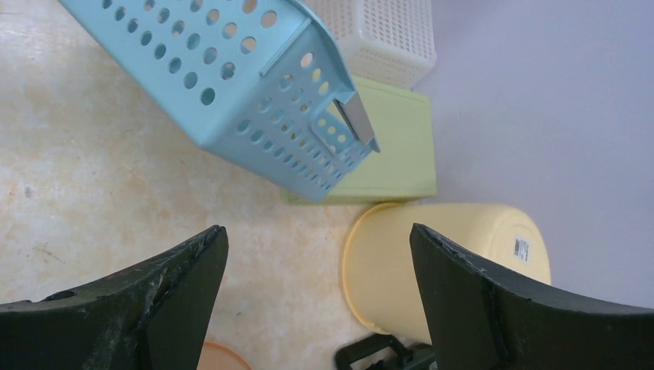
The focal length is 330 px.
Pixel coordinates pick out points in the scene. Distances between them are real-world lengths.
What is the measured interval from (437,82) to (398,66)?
0.158 metres

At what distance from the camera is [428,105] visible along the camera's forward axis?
24.49 inches

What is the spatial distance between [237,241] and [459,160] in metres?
0.458

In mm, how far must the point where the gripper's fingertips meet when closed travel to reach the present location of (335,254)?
428

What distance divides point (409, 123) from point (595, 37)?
29.4cm

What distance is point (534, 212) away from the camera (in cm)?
55.5

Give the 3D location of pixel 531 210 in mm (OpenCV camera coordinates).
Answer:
(345, 38, 558)

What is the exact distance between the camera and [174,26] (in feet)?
0.562

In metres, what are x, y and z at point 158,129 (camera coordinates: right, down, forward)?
(-0.216, -0.074, 0.425)

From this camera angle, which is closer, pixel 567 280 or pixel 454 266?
pixel 454 266

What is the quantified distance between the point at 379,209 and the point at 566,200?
0.295 meters

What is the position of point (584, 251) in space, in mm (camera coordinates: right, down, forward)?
(388, 97, 497)

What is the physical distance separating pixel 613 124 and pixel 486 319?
1.810ft

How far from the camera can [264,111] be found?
16.9cm

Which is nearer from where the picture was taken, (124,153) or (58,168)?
(58,168)

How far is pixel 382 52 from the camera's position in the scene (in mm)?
550

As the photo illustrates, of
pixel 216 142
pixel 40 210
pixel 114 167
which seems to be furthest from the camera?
pixel 114 167

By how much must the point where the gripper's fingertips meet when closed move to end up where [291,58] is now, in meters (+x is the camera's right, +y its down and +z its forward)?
(-0.013, -0.081, 0.007)

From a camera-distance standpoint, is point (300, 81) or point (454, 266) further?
point (300, 81)

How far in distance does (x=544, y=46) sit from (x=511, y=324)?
0.628 metres

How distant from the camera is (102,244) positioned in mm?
377

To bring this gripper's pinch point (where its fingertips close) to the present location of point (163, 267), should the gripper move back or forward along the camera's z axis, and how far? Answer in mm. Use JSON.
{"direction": "back", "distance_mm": 55}

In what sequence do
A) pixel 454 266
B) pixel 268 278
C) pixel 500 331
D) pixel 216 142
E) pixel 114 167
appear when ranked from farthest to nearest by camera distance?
pixel 268 278 → pixel 114 167 → pixel 216 142 → pixel 454 266 → pixel 500 331

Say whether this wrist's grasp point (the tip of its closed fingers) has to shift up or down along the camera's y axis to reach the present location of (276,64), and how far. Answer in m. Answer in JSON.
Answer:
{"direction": "up", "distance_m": 0.076}

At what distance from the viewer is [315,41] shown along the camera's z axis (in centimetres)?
15.7

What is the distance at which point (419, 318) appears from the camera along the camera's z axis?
45.0 cm

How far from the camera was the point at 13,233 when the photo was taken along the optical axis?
13.17 inches
